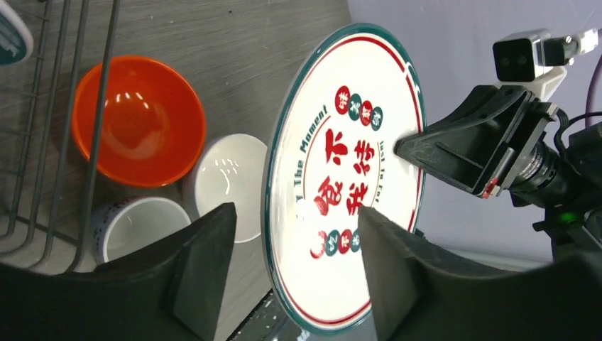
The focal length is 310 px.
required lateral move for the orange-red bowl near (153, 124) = left
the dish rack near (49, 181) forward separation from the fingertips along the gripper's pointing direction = 0.074 metres
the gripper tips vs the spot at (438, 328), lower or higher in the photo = higher
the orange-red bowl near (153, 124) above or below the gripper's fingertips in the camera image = above
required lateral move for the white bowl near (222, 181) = left
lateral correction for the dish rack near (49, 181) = left: 0.206 metres
